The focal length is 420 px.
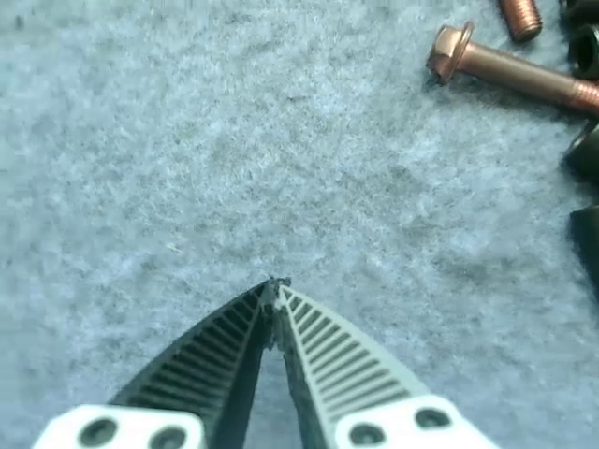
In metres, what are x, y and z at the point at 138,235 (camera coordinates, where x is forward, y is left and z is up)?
(0.156, 0.060, -0.004)

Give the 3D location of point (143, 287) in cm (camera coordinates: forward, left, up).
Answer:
(15.3, 5.7, -2.3)

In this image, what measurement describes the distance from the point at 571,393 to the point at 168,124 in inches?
6.39

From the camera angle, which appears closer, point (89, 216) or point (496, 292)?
point (496, 292)

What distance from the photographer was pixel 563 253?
13.3 centimetres

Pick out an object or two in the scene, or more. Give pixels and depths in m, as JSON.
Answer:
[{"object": "flanged bolt", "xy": [510, 67], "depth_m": 0.137}]

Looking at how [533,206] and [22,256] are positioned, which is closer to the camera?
[533,206]

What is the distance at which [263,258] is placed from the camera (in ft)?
0.485

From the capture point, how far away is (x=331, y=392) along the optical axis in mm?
85

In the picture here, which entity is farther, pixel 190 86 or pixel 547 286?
pixel 190 86

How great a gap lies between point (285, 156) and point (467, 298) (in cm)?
7.8

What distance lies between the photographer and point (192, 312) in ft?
0.488

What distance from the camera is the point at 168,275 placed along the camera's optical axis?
15.2 centimetres

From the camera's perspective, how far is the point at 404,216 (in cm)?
14.3

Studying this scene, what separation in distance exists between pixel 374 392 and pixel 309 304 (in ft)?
0.120

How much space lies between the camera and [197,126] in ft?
0.524

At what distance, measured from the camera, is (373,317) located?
0.455ft

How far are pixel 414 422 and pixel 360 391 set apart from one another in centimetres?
1.3
